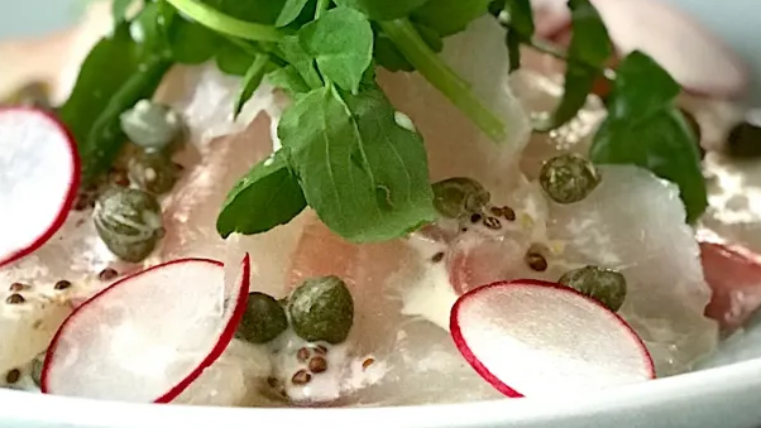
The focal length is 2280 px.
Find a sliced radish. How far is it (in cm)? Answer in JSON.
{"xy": [149, 333], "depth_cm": 26.0}
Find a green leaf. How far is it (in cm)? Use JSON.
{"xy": [358, 164], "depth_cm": 25.1}
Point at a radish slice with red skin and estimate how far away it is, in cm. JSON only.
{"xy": [644, 33], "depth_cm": 33.2}
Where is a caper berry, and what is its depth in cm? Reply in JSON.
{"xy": [128, 222], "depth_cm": 27.9}
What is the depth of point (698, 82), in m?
0.328
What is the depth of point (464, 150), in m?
0.282
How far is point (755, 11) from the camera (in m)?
0.349
